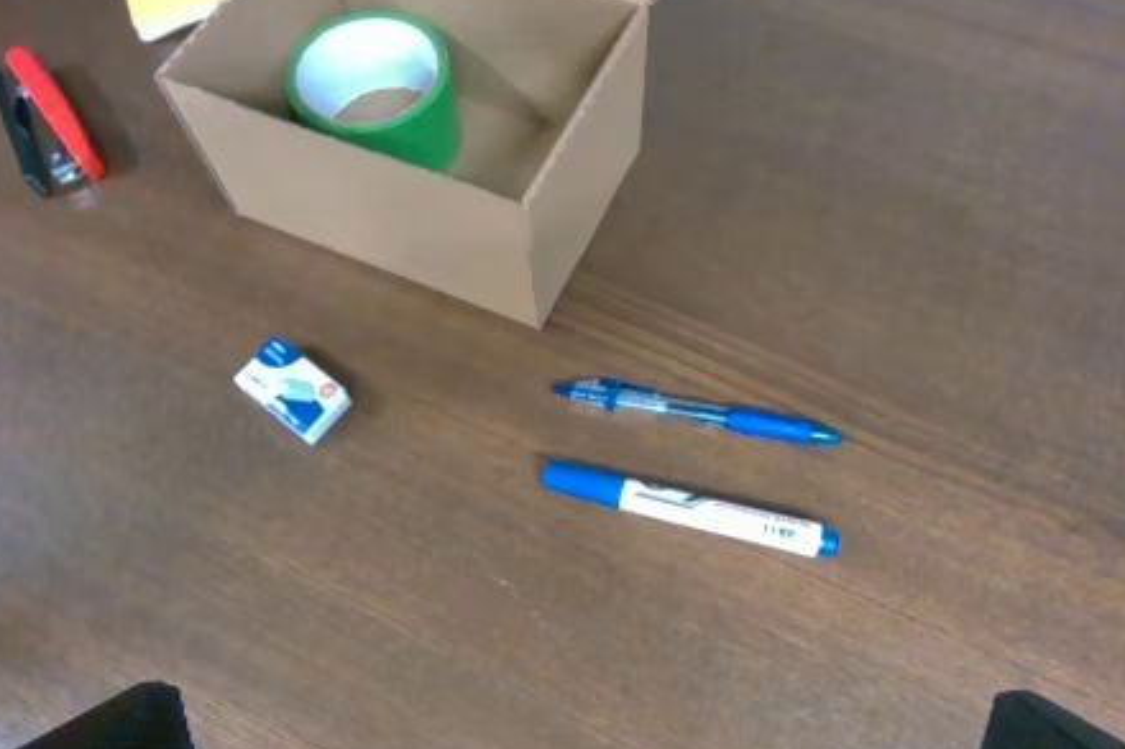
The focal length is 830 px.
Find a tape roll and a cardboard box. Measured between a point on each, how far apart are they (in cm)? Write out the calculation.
Tape roll: pixel (377, 52), depth ≈ 47.3 cm
Cardboard box: pixel (479, 231), depth ≈ 37.4 cm
Gap in the image plane ≈ 14.5 cm
Depth gap = 47.3 - 37.4 = 9.9 cm
Total distance = √(gap in the image plane² + depth gap²) = √(14.5² + 9.9²) = 17.6 cm
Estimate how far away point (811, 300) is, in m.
0.444
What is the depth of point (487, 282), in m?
0.418
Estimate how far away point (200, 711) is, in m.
0.363
